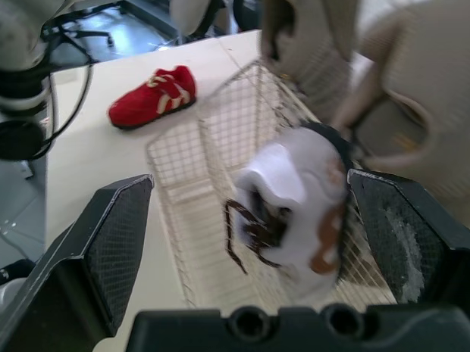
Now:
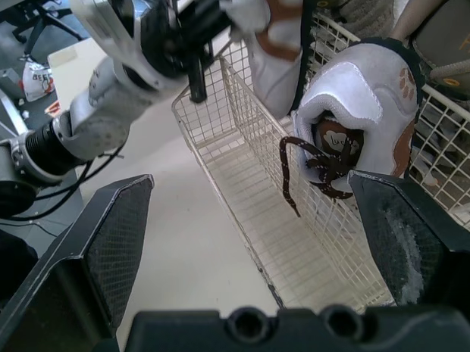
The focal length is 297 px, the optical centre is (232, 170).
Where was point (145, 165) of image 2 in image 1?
hidden
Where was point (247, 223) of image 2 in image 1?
[197, 272]
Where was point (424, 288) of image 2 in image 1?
on the gripper
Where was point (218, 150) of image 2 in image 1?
[188, 193]
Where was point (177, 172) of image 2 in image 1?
hidden
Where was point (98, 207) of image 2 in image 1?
on the gripper
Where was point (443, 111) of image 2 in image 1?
hidden
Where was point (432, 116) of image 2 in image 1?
hidden
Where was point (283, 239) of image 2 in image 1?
[229, 295]
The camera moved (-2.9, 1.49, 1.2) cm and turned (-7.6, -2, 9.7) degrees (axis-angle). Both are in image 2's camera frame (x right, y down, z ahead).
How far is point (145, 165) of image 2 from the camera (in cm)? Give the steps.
Same point in image 1: hidden, so can't triangulate
Depth by eye ≈ 41.3 cm
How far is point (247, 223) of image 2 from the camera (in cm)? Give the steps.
Same point in image 1: (197, 272)
Lens distortion: small
Corrected for the turn = (197, 272) rotated by (7.6, 2, -9.7) degrees = (222, 233)
Shift in x = 222 - 247 = -25 px
Pixels from centre = 222 - 232 = -10 px
Depth = (focal length * move right - pixels from centre * move ahead) / shift = (297 * (-2.9) - (-10) * 1.2) / (-25) = (-861.3 - (-12)) / (-25) = -849.3 / (-25) = 34.0 cm
